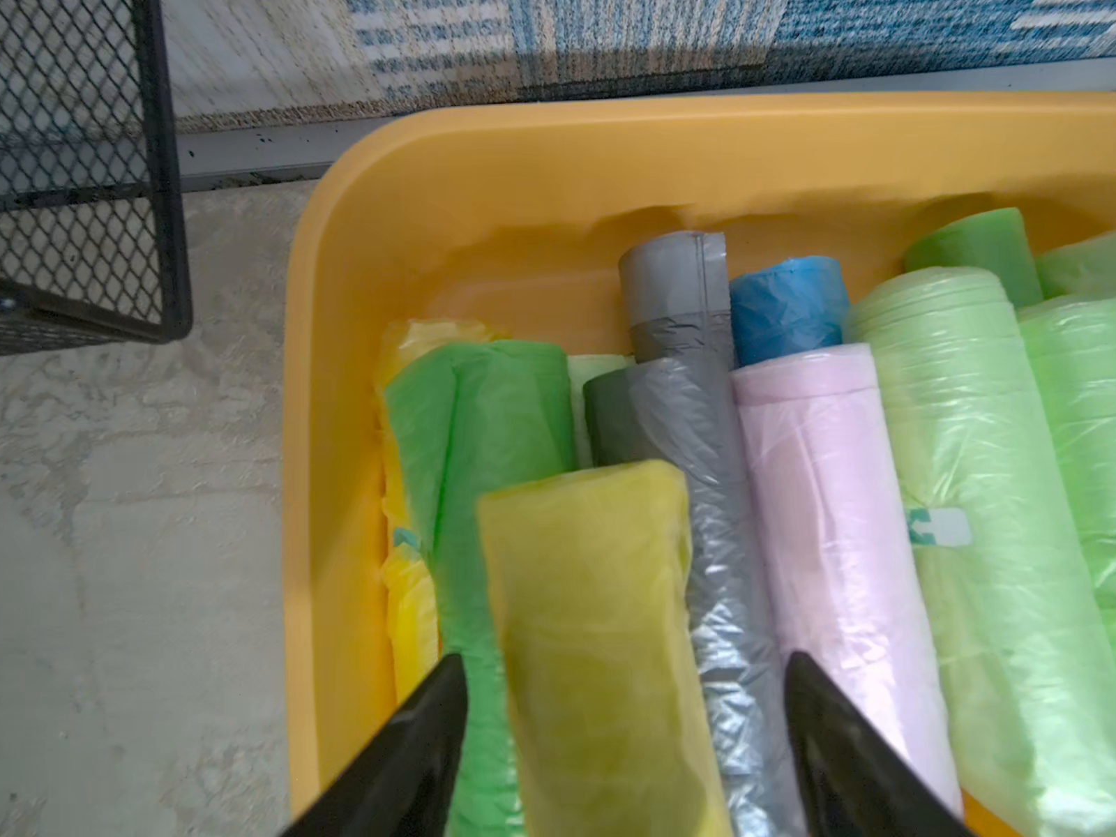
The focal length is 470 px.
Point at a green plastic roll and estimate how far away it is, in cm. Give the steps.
Position in the image: (1038, 710)
Opposite edges: (920, 582), (1078, 541)
Apparent size = sqrt((1078 - 920)^2 + (582 - 541)^2) = 163 px
Actual size: about 4.5 cm
Distance from the camera = focal length * actual size / apparent size = 470 * 4.5 / 163 = 13.0 cm
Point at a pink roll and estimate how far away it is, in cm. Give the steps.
Position in the image: (847, 602)
Opposite edges: (773, 606), (916, 577)
Apparent size = sqrt((916 - 773)^2 + (606 - 577)^2) = 146 px
Actual size: about 4.2 cm
Distance from the camera = focal length * actual size / apparent size = 470 * 4.2 / 146 = 13.5 cm
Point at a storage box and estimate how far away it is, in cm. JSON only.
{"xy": [480, 213], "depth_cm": 17.4}
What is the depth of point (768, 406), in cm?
13.5
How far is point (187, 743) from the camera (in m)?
0.182
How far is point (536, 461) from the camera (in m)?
0.127
